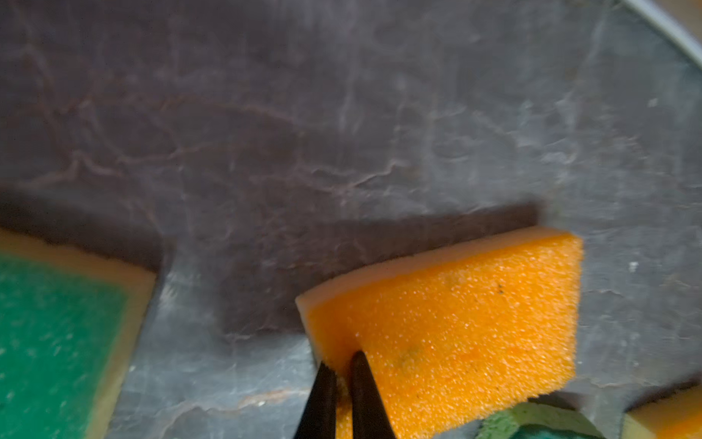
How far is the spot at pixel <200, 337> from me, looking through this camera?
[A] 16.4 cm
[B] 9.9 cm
B
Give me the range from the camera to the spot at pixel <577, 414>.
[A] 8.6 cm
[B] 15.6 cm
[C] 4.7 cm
B
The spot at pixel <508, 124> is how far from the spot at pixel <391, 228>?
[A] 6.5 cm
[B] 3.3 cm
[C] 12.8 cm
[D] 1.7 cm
A
